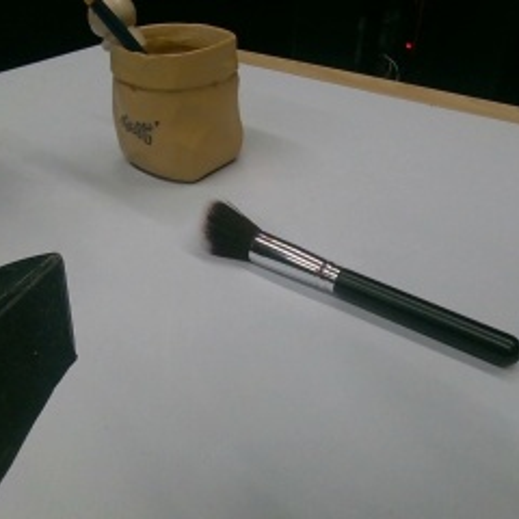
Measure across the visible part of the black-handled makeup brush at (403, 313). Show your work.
Actual span ≈ 14.3 cm
Endpoints: (204, 221), (511, 363)
Span in pixels = sqrt((511 - 204)^2 + (363 - 221)^2) = 338 px
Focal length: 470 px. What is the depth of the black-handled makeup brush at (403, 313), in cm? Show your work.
Distance = focal length * actual span / span in pixels = 470 * 14.3 / 338 = 19.9 cm
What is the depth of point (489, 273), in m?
0.22
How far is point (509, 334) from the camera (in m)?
0.19
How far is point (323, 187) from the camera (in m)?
0.29
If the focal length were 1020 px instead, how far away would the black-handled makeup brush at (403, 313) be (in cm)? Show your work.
Distance = focal length * actual span / span in pixels = 1020 * 14.3 / 338 = 43.2 cm
